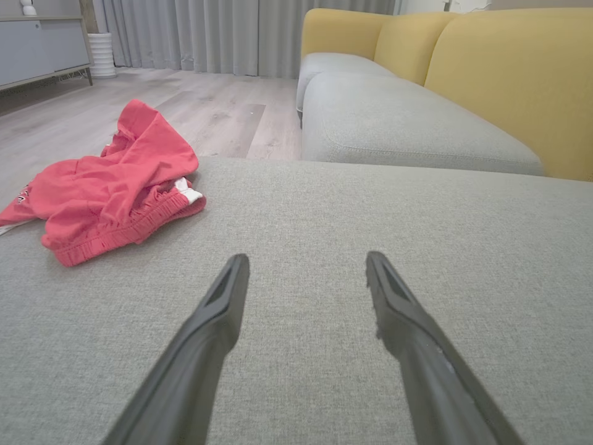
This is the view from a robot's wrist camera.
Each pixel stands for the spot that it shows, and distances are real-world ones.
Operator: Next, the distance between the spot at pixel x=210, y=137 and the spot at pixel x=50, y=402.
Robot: About 165.4 cm
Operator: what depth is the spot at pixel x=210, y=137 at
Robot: About 168.6 cm
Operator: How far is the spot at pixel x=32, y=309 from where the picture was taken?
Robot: About 21.9 cm
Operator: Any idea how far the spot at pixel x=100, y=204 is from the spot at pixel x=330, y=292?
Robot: About 20.8 cm
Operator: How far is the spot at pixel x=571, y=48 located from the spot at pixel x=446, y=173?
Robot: About 62.6 cm
